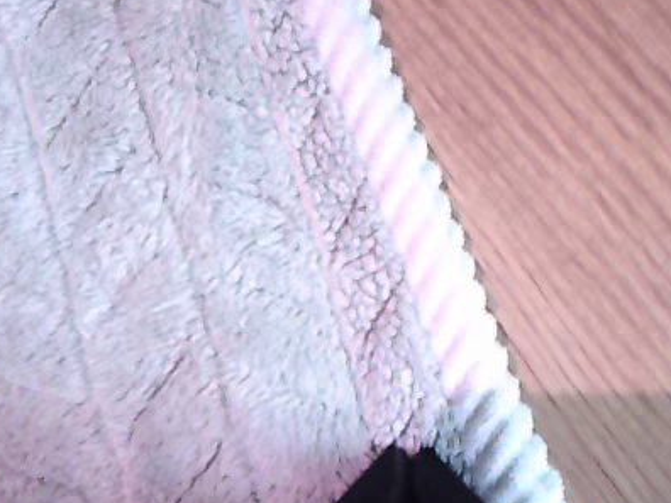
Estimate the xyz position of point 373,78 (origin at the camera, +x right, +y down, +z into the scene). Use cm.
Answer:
(0.7, -3.2, 14.4)

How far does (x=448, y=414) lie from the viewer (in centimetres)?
12.7

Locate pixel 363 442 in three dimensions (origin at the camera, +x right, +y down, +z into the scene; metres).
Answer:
(0.005, 0.033, 0.128)

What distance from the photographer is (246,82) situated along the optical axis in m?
0.145

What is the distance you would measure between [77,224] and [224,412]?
0.043 metres

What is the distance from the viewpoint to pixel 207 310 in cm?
13.7

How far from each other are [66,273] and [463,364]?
7.2 cm

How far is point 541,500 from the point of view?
123 millimetres

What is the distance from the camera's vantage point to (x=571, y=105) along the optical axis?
144 millimetres

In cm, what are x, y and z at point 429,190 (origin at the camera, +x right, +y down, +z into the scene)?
(1.7, -1.1, 13.8)

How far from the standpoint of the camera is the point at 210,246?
13.9cm

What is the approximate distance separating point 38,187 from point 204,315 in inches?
1.49

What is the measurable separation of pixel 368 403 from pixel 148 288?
0.044 m

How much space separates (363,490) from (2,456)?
6.7cm

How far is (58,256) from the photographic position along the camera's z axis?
0.141 meters

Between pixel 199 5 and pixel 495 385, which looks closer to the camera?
pixel 495 385

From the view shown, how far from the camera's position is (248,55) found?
14.6 centimetres

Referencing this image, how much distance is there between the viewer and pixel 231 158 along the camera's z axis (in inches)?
5.59

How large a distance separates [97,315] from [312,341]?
38 mm
